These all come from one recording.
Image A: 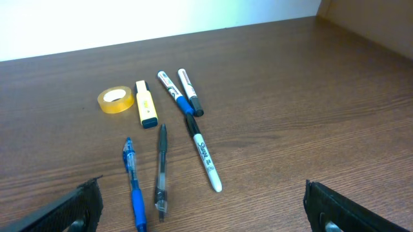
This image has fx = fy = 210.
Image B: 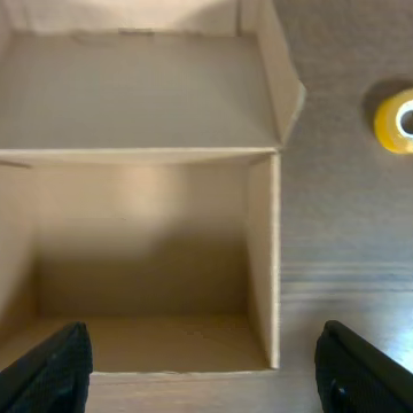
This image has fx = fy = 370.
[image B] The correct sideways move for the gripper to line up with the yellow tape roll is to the right.
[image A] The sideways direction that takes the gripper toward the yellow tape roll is left.
